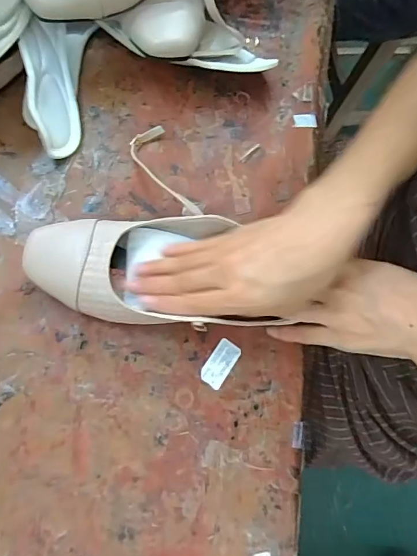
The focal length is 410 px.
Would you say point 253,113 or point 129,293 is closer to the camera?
point 129,293

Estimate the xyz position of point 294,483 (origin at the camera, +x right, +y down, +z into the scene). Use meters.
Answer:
(0.066, 0.159, 0.354)

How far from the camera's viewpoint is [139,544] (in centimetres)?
33.2

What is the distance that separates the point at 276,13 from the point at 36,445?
52.4cm

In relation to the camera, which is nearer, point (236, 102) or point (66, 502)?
point (66, 502)

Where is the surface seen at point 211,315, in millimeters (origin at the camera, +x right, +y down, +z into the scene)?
(1, 27, 323)

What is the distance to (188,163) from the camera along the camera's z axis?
1.362ft

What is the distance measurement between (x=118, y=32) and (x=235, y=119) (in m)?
0.170

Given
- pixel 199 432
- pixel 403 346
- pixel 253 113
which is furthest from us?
pixel 253 113

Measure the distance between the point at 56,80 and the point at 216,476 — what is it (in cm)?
39.5

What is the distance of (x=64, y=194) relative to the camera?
0.392m

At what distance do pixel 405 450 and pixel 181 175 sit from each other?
1.118 ft

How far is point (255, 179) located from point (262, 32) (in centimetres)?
19.7

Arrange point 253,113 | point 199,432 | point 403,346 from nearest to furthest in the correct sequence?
point 403,346 < point 199,432 < point 253,113

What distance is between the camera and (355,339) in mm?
329

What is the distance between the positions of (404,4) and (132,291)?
0.634 meters

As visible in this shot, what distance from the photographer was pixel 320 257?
292 millimetres

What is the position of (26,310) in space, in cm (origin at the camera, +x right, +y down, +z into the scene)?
(-16.4, 2.8, 36.1)

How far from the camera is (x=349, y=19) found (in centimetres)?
64.3

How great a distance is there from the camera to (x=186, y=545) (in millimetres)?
336

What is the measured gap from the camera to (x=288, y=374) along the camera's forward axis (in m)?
0.374

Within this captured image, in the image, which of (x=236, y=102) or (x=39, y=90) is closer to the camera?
(x=39, y=90)

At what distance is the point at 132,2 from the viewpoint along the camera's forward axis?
0.372 m
